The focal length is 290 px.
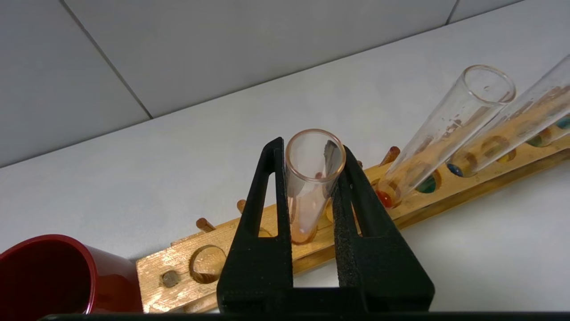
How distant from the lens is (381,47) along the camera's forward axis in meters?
0.375

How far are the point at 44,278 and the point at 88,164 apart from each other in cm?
14.5

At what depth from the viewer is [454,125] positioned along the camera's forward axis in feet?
0.363

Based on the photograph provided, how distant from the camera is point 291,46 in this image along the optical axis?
1.057ft

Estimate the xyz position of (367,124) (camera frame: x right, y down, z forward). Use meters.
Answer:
(0.095, -0.038, 0.318)

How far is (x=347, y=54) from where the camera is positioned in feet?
1.205

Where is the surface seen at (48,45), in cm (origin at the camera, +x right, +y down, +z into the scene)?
(-19.2, -9.3, 23.4)

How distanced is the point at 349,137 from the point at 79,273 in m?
0.275

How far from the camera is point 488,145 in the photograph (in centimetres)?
18.8

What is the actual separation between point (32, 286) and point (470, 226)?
1.141 ft

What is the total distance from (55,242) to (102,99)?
6.47 inches

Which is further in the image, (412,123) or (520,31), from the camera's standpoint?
(520,31)

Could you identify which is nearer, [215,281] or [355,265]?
[355,265]

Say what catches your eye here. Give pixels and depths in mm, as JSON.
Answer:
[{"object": "dark red cup", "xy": [45, 277], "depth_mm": 204}]

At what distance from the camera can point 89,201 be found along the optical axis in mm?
295

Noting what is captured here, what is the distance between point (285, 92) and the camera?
348 millimetres

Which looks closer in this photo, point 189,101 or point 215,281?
point 215,281

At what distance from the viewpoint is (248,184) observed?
29.2 cm
